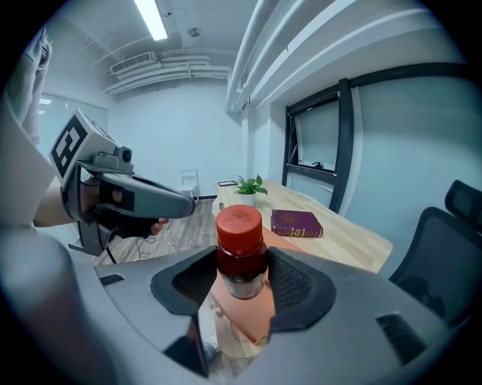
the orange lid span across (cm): 3
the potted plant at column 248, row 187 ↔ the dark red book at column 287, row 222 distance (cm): 31
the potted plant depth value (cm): 69
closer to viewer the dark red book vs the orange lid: orange lid
